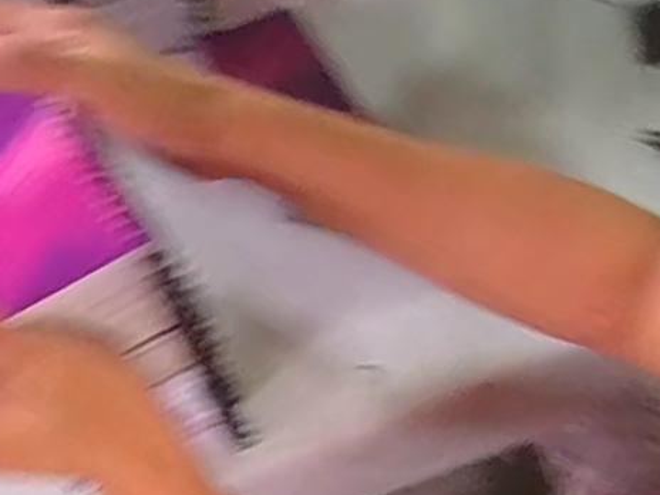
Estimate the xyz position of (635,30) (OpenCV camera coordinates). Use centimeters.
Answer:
(23.3, -16.6, 62.3)

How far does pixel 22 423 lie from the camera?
0.929 feet

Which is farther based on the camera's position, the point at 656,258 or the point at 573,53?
the point at 573,53

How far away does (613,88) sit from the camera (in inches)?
25.32

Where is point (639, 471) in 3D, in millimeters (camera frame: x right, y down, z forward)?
(234, 169, 623)

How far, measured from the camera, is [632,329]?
1.155 ft

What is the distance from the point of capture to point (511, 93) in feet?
2.013

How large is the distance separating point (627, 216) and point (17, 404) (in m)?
0.257

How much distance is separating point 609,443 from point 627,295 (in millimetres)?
335

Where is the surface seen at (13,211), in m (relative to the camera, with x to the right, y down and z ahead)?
(-0.117, -0.013, 0.303)

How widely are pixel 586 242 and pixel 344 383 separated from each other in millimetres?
205

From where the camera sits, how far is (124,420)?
30.7cm

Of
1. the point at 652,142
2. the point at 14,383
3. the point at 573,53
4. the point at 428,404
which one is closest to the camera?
the point at 14,383

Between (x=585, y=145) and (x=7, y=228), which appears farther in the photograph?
(x=585, y=145)

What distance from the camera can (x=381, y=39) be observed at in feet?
1.964

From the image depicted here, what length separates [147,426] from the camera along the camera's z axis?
1.030 ft

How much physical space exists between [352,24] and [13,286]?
1.219ft

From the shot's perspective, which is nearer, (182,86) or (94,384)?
(94,384)

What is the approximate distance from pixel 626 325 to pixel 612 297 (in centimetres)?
1.5

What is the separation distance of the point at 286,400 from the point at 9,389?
238 mm

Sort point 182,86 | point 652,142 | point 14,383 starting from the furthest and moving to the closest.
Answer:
point 652,142 → point 182,86 → point 14,383

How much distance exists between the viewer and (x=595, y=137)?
1.916 feet

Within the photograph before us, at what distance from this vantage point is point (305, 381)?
0.502 metres
